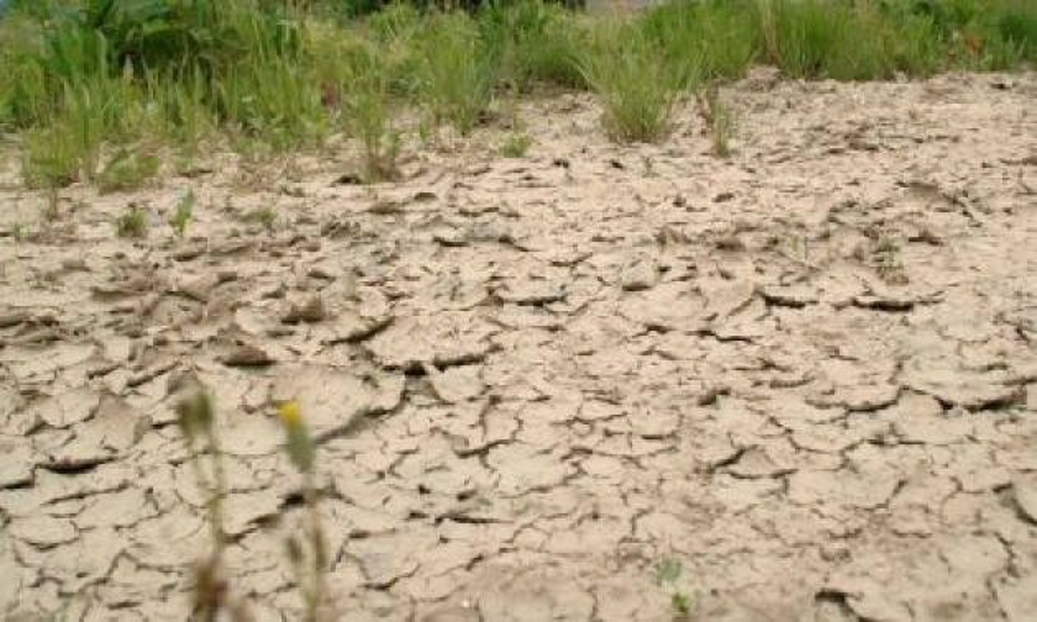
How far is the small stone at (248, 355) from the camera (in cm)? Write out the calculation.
Edges: (222, 360), (274, 360)
Physical size ≈ 10.2 cm
Size in the image = 274 - 222 = 52 px
Focal length ≈ 930 px
Distance = focal length · physical size / size in the image = 930 · 10.2 / 52 = 182.4 cm
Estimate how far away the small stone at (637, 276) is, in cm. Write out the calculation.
Edges: (621, 275), (658, 275)
Physical size ≈ 8.7 cm
Size in the image = 658 - 621 = 37 px
Distance = focal length · physical size / size in the image = 930 · 8.7 / 37 = 218.7 cm
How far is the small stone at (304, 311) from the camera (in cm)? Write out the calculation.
Edges: (281, 321), (326, 304)
Physical size ≈ 10.0 cm
Size in the image = √((326 - 281)² + (321 - 304)²) = 48 px
Distance = focal length · physical size / size in the image = 930 · 10.0 / 48 = 193.8 cm
